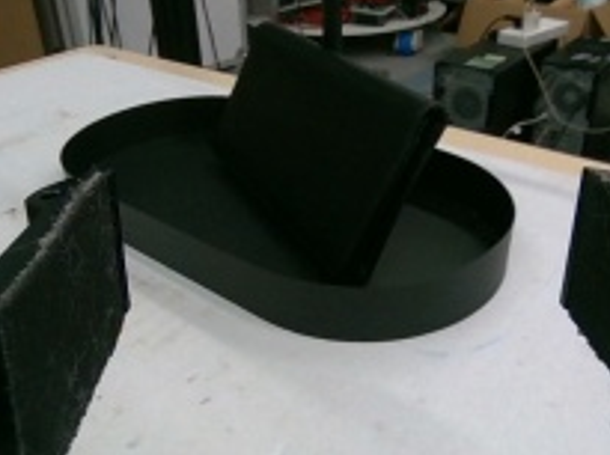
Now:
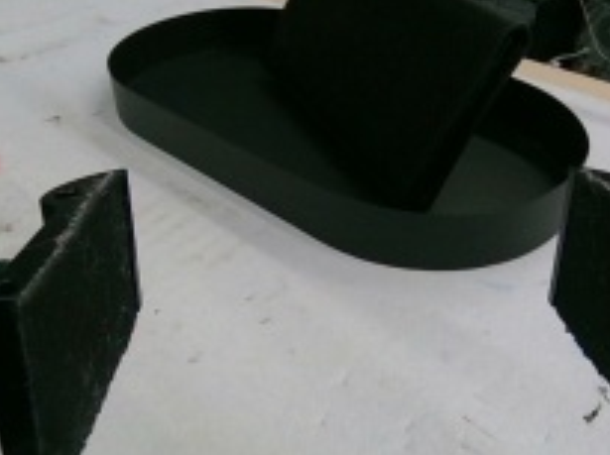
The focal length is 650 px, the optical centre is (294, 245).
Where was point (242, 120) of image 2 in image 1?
[192, 204]
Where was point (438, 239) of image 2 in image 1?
[372, 311]
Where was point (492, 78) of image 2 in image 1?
[415, 153]
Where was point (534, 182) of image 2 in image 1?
[467, 249]
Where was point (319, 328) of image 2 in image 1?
[258, 405]
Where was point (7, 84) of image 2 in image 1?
out of view
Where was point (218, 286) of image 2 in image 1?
[161, 369]
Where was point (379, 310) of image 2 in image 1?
[317, 384]
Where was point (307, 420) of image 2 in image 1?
out of view
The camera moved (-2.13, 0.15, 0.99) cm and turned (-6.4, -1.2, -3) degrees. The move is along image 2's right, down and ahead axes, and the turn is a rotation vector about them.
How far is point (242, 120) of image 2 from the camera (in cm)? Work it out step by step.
Same point in image 1: (192, 204)
Lens distortion: small
Without the rotation = (192, 204) rotated by (6.4, 1.2, 3) degrees = (209, 126)
Shift in x = 209 - 242 = -33 px
Pixels from centre = 209 - 294 = -85 px
Depth = (focal length · move right - pixels from centre · move ahead) / shift = (650 · (-2.13) - (-85) · 0.99) / (-33) = (-1384.5 - (-84.15)) / (-33) = -1300.35 / (-33) = 39.4 cm
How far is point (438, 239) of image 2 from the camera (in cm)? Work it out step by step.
Same point in image 1: (372, 311)
Lens distortion: small
Without the rotation = (372, 311) rotated by (6.4, 1.2, 3) degrees = (384, 243)
Shift in x = 384 - 438 = -54 px
Pixels from centre = 384 - 294 = 90 px
Depth = (focal length · move right - pixels from centre · move ahead) / shift = (650 · (-2.13) - 90 · 0.99) / (-54) = (-1384.5 - 89.1) / (-54) = -1473.6 / (-54) = 27.3 cm
